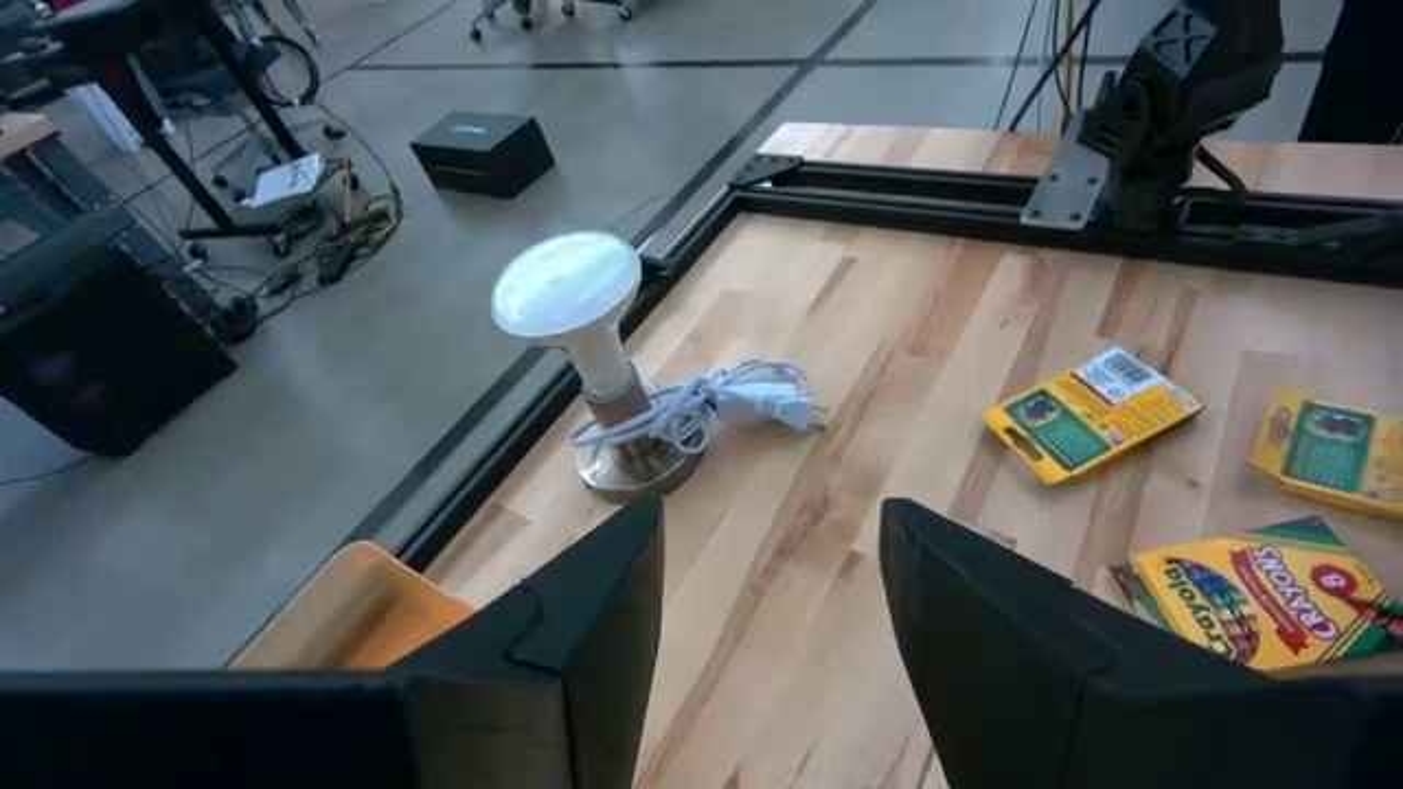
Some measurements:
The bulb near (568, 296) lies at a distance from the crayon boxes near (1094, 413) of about 339 mm.
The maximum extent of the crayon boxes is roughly 114 mm.
